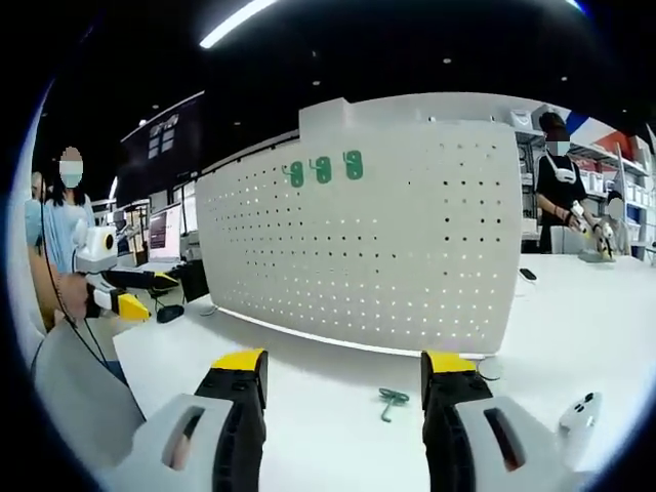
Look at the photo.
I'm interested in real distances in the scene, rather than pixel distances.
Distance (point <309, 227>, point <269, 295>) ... 18.7 centimeters
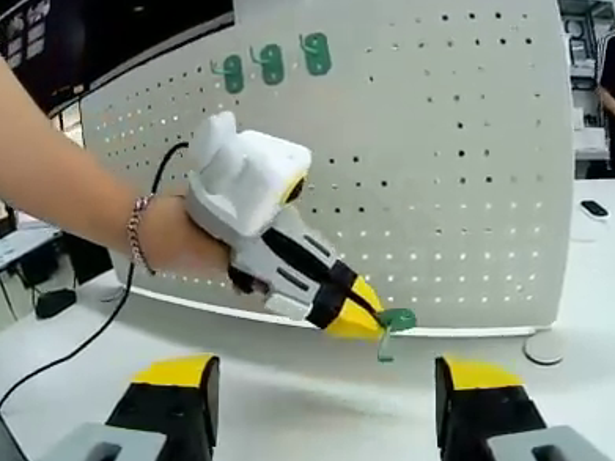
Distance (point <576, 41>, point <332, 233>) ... 298.2 centimeters
